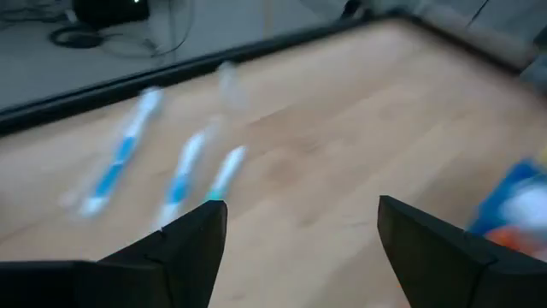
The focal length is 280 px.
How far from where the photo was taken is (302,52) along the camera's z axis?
0.499m

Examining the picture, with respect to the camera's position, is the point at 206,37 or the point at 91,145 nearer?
the point at 91,145

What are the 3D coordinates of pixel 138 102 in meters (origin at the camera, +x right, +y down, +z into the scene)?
(-0.170, -0.068, 0.339)

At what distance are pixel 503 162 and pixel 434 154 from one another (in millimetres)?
108

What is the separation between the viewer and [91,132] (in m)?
0.298

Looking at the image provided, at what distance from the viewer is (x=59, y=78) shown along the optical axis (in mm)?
1832

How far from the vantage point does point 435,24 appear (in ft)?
2.189

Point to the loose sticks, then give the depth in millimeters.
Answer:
(185, 171), 285 millimeters

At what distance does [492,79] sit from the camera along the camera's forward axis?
55.9 centimetres

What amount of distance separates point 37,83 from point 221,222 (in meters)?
2.321

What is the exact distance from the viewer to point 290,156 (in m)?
0.326

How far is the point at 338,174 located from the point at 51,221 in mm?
278

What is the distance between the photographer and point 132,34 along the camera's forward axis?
7.635ft

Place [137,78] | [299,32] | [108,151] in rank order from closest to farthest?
[108,151], [137,78], [299,32]

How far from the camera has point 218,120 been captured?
34.5cm

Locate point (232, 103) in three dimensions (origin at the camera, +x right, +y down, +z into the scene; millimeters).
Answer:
(-58, -70, 367)

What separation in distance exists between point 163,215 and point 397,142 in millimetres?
304

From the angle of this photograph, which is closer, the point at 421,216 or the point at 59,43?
the point at 421,216
